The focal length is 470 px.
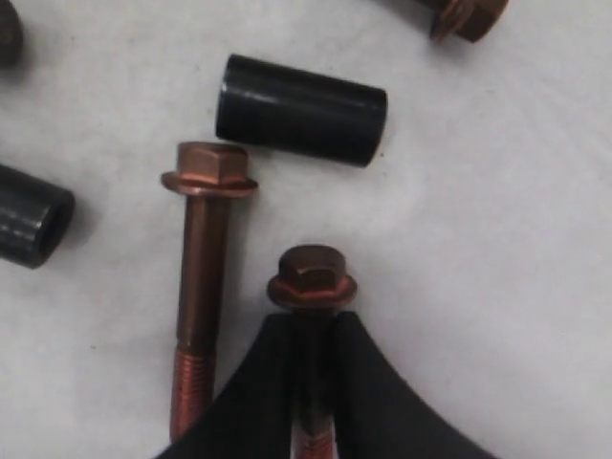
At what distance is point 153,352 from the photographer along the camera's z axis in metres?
0.110

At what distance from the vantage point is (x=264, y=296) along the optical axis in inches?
4.41

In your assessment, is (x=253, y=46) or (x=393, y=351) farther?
(x=393, y=351)

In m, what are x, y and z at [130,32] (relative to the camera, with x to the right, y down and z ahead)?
(-0.036, -0.035, 0.094)

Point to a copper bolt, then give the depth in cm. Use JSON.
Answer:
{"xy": [312, 277], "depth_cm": 9.8}

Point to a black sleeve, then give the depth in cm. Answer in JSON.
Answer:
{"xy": [301, 108], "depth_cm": 9.1}

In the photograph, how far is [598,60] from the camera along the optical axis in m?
0.113

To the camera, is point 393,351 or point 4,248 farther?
point 393,351

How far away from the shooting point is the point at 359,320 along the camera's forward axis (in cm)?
10.7

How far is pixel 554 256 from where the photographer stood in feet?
0.404

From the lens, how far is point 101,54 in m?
0.094

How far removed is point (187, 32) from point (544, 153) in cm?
8.8

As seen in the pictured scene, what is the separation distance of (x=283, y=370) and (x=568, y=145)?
8.8cm

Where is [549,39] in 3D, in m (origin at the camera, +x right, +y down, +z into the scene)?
(0.056, -0.040, 0.110)

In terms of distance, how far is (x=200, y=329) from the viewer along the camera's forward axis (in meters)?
0.101

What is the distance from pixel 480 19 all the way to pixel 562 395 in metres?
0.105

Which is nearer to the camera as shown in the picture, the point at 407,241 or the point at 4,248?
the point at 4,248

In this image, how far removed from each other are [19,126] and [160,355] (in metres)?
0.058

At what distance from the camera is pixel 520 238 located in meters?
0.120
